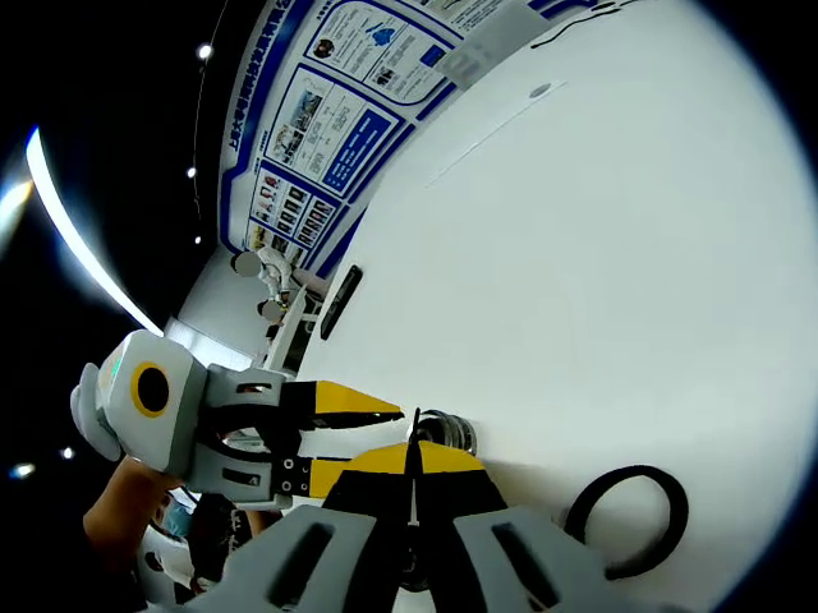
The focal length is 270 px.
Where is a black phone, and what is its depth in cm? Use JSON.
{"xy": [353, 277], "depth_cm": 50.1}
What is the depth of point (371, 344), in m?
0.311
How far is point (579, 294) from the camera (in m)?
0.117
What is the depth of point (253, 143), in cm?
200.8
